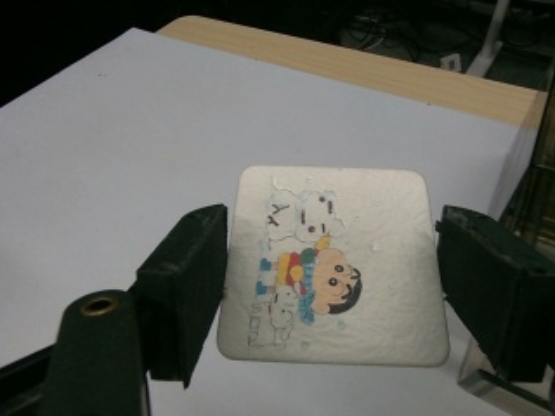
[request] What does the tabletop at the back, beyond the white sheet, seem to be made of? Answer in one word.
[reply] Wood
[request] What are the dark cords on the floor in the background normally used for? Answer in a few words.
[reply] Carrying power or data
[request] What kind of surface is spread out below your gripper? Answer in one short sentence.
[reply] A plain, pale white sheet is laid over a table.
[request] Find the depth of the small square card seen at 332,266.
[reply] 8.9 cm, roughly.
